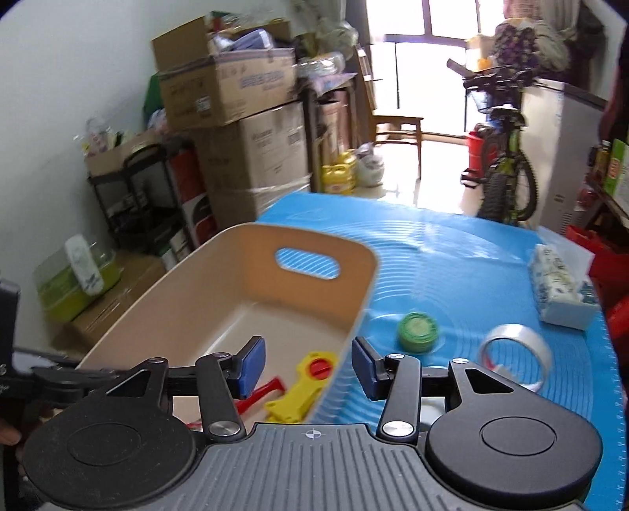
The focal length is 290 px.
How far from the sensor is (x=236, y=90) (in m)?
0.733

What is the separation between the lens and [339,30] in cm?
125.6

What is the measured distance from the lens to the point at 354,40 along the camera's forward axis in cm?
131.9

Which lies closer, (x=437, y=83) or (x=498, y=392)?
(x=498, y=392)

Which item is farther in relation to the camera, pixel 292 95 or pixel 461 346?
pixel 292 95

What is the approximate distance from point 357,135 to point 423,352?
1819mm

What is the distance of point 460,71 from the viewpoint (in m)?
0.928

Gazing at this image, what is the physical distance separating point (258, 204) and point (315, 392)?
2.762ft

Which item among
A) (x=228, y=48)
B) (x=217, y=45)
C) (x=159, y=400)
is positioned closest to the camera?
(x=159, y=400)

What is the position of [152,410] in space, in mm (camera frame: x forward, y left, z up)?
(59, 39, -33)

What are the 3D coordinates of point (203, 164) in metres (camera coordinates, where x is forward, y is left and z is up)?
(0.976, 0.408, 0.413)

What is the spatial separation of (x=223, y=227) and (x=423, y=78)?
8.320 feet

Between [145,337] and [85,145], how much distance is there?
95.8 centimetres

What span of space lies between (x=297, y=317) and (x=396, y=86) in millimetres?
2934

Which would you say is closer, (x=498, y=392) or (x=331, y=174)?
(x=498, y=392)

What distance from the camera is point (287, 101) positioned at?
38.78 inches

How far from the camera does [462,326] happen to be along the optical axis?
1.105ft

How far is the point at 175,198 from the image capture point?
992mm

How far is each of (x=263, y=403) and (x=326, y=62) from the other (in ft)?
4.718

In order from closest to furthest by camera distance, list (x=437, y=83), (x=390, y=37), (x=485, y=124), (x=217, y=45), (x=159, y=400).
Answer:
(x=159, y=400), (x=217, y=45), (x=485, y=124), (x=390, y=37), (x=437, y=83)

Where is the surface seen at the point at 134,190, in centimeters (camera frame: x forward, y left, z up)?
(80.2, 58.6, 28.1)

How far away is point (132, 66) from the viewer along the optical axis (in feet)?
2.918

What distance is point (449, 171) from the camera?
6.362 feet
